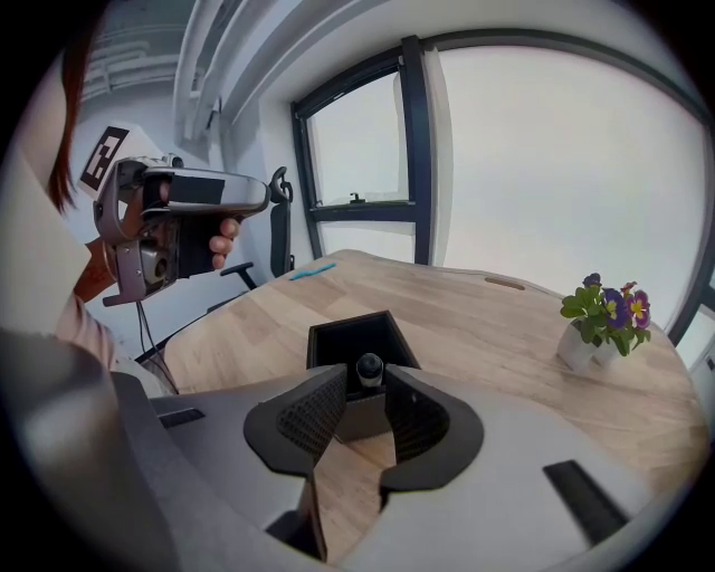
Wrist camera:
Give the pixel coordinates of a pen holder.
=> [335, 339]
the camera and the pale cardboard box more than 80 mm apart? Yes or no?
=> I can't find the pale cardboard box in this picture.
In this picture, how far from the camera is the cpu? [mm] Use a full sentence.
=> I can't tell, because I don't see any cpu.
